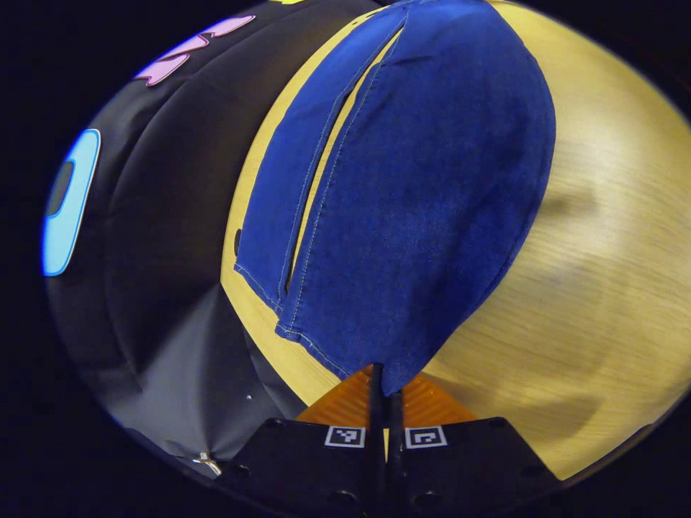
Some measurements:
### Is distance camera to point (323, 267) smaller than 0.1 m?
No.

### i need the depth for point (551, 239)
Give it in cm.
About 6.9 cm.

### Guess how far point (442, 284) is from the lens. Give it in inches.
About 4.2 in.

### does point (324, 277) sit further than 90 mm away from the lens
Yes.

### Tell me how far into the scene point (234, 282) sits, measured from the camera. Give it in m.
About 0.415 m.

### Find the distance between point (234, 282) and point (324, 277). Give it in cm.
About 31.7 cm.

